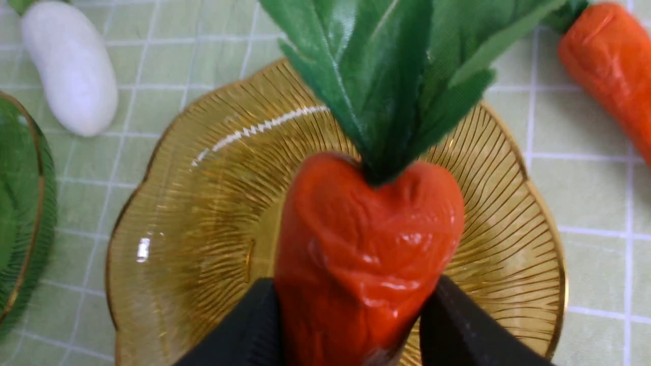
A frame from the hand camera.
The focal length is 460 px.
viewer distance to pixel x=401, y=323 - 8.8 cm
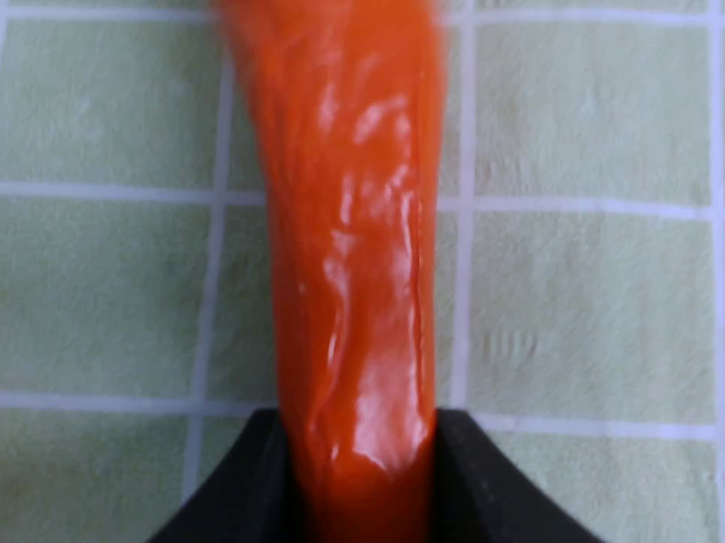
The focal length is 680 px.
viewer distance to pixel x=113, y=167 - 13.3 cm
